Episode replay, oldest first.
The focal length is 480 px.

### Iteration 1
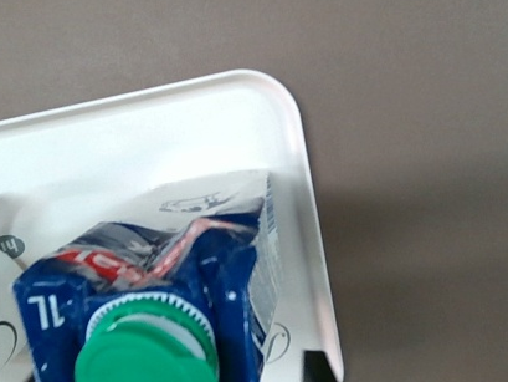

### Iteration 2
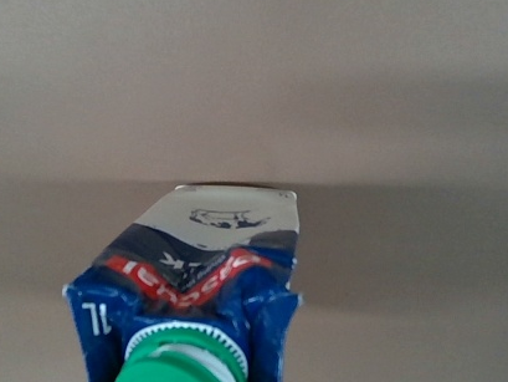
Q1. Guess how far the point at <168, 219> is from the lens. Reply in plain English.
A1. The distance from the camera to the point at <168, 219> comes out to 23.5 cm.

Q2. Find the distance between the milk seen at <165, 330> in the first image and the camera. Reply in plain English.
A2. Seen from the camera, the milk seen at <165, 330> in the first image lies at a depth of 9.5 cm.

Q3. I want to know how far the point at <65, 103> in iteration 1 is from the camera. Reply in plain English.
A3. The point at <65, 103> in iteration 1 appears at a camera distance of 29.1 cm.

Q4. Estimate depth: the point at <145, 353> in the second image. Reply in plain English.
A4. The depth of the point at <145, 353> in the second image is 11.4 cm.

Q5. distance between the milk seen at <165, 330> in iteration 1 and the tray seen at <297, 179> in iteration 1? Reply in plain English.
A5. As the crow flies, the milk seen at <165, 330> in iteration 1 to the tray seen at <297, 179> in iteration 1 is 19.9 cm.

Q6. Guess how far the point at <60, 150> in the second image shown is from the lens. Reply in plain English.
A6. The distance from the camera to the point at <60, 150> in the second image shown comes out to 29.7 cm.

